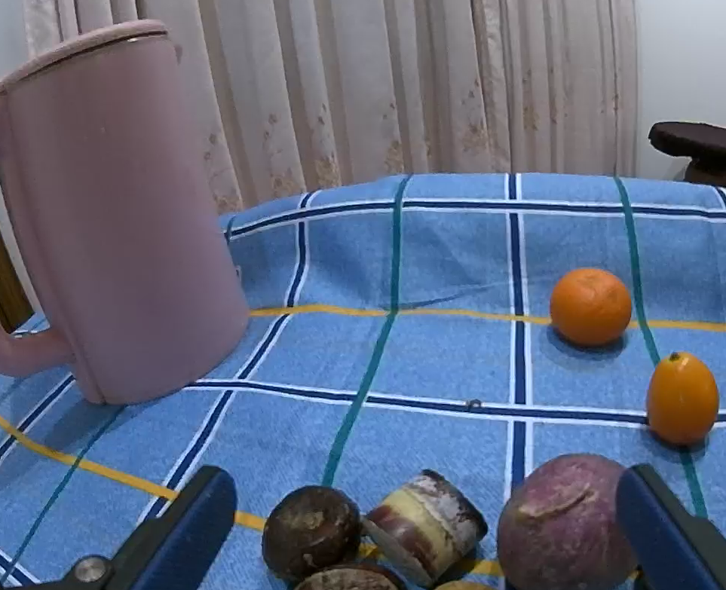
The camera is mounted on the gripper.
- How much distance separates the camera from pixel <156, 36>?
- 213 mm
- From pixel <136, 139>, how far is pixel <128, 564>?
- 216 mm
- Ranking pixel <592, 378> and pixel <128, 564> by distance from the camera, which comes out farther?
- Pixel <592, 378>
